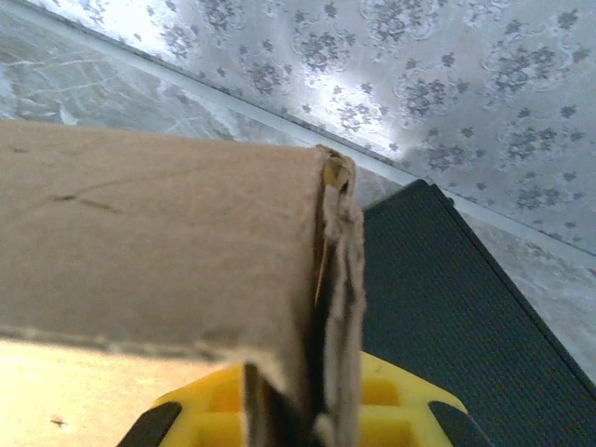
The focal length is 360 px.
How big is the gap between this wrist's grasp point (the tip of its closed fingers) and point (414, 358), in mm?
229

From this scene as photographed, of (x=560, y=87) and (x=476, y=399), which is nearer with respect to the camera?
(x=476, y=399)

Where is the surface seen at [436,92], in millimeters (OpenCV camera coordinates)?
(135, -130, 357)

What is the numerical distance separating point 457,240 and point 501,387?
0.128 meters

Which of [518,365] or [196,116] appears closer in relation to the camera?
[518,365]

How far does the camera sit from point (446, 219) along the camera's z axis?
1.143 feet

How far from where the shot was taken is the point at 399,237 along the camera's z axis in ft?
1.092

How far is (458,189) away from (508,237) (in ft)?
0.269

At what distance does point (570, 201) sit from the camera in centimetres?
40.4

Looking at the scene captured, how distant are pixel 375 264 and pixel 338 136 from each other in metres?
0.203

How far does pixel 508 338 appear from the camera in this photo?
0.309 metres

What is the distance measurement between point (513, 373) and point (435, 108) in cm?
25.7

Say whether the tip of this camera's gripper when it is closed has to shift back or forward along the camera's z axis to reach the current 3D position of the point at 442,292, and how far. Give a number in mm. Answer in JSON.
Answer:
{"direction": "forward", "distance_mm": 224}

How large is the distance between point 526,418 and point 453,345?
0.076m

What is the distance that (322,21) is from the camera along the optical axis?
1.120ft

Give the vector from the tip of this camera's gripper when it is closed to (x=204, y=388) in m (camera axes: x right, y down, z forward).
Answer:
(-0.019, -0.004, -0.025)

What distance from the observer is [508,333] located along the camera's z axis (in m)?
0.311

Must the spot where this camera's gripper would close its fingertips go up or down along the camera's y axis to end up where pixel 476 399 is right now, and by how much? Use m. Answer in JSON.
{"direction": "down", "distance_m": 0.103}

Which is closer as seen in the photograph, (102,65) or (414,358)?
(414,358)

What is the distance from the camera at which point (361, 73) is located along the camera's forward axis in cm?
37.1

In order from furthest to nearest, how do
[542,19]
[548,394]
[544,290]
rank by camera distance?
1. [544,290]
2. [548,394]
3. [542,19]

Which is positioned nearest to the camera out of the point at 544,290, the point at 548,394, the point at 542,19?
the point at 542,19

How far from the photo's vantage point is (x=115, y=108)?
1.383 ft

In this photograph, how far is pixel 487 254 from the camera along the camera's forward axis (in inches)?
13.43

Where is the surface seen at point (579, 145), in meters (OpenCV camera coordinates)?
(0.268, -0.075, 0.344)

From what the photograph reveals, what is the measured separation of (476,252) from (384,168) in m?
0.157

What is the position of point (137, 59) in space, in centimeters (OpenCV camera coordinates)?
(-20.6, -21.0, 45.9)
